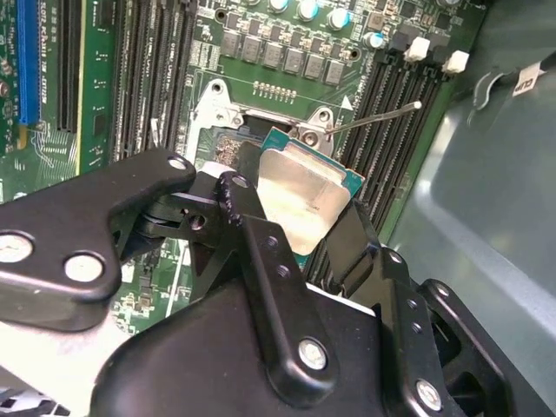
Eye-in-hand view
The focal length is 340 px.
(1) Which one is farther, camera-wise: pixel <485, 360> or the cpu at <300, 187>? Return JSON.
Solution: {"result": "cpu at <300, 187>"}
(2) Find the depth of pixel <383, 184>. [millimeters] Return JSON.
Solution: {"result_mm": 200}
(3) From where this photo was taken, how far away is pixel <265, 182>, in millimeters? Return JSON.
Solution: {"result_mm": 141}
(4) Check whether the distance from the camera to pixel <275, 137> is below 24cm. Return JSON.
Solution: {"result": true}
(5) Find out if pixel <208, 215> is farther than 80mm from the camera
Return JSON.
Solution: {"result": true}
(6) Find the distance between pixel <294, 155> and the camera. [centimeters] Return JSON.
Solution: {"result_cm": 13.9}
